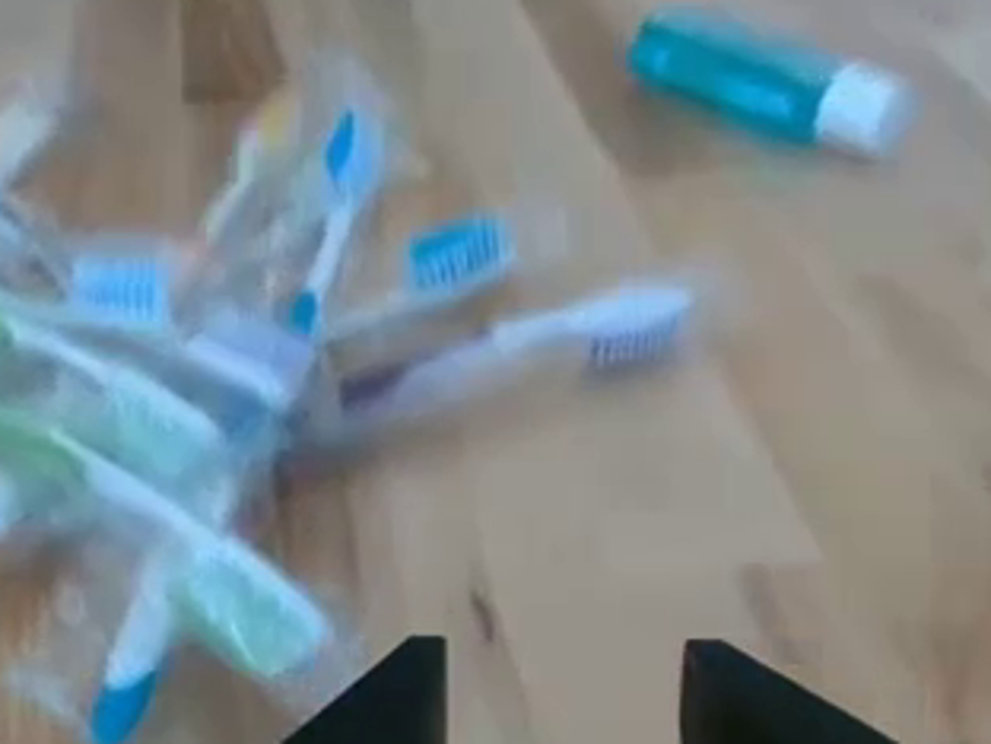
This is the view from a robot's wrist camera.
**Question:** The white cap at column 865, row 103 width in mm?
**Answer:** 26 mm.

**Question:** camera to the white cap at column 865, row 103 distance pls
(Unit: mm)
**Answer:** 306 mm.

